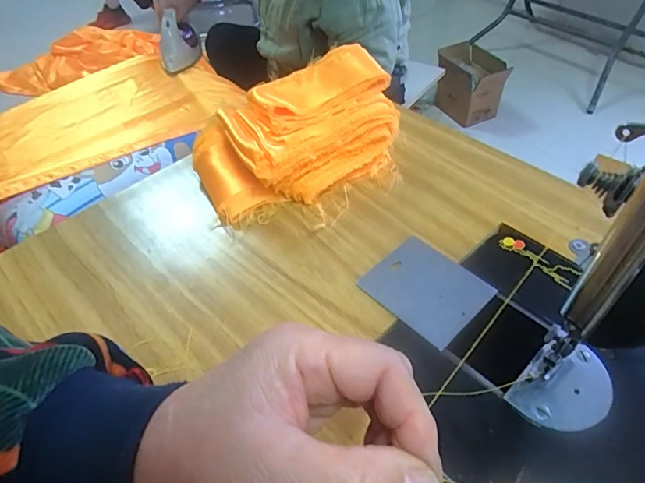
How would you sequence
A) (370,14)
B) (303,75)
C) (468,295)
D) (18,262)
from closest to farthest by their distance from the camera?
(468,295), (18,262), (303,75), (370,14)

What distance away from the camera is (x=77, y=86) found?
1.15 meters

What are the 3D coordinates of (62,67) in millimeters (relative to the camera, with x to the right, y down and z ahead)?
(-1256, -843, 2105)

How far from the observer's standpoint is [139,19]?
2.48 m

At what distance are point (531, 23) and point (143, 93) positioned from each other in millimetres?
1815

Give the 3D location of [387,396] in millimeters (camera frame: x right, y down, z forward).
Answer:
(23, 54, 152)

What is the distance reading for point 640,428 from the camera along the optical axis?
233 millimetres

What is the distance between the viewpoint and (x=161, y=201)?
0.37 meters

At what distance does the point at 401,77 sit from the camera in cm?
114.6

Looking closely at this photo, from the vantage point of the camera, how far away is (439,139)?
1.348ft

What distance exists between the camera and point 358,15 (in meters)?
0.92

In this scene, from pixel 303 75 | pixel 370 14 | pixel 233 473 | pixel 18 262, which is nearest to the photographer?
pixel 233 473

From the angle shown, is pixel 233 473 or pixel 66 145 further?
pixel 66 145

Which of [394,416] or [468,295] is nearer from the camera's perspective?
[394,416]

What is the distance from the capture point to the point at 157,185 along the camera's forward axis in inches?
15.30

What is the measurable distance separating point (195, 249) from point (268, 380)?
20.2 centimetres

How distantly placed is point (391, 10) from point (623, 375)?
0.90 metres

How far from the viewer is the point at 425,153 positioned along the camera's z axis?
15.69 inches

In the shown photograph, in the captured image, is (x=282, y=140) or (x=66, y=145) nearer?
(x=282, y=140)

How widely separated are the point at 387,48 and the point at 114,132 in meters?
0.64

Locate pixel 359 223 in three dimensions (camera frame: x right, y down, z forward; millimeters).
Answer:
(29, -14, 344)

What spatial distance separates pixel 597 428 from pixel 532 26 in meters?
2.27

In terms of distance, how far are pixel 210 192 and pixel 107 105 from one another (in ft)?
2.90
